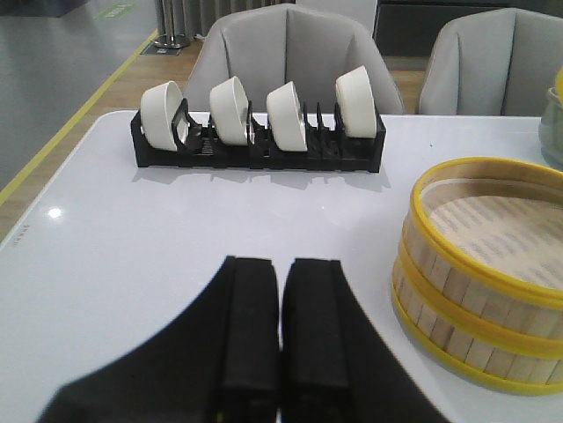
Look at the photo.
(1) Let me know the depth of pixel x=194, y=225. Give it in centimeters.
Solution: From where the picture was taken, pixel x=194, y=225 is about 59.4 cm away.
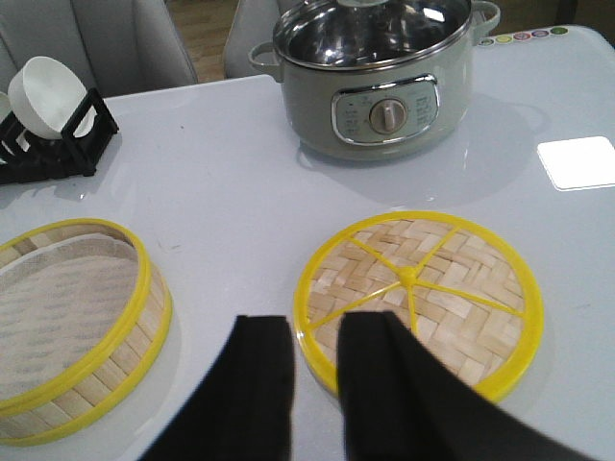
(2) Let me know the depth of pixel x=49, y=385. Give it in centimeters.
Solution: From where the picture was taken, pixel x=49, y=385 is about 37.7 cm away.
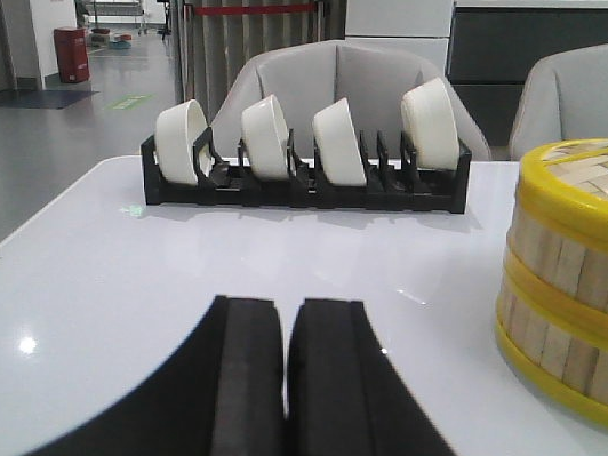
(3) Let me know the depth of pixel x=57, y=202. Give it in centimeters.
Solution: From where the picture was taken, pixel x=57, y=202 is about 71.4 cm away.
